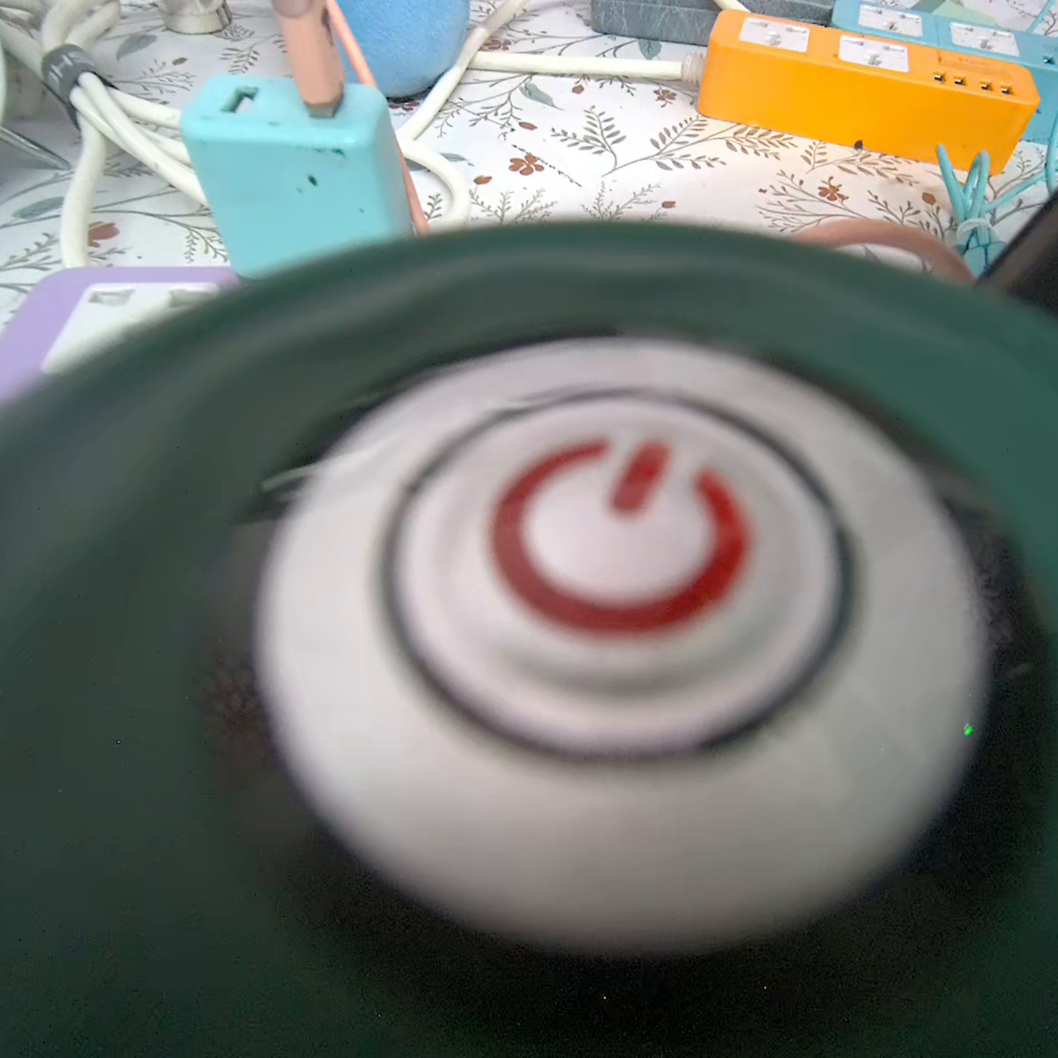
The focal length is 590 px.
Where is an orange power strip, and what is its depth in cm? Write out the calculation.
Pixel: (821, 82)
Endpoints: (706, 61), (1028, 123)
Size in pixels = √((1028 − 706)² + (123 − 61)²) = 328 px
Physical size ≈ 15.2 cm
Distance from the camera = focal length × physical size / size in pixels = 590 × 15.2 / 328 = 27.3 cm
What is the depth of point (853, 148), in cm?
28.2
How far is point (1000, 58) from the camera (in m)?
0.287
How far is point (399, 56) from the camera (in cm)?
26.5
